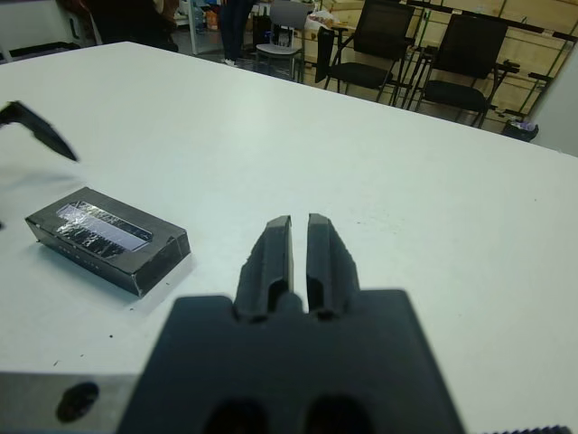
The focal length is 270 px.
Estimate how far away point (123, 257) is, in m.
0.19
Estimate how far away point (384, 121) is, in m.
0.51
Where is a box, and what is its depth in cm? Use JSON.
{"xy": [127, 246], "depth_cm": 20.1}
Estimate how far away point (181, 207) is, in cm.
27.6
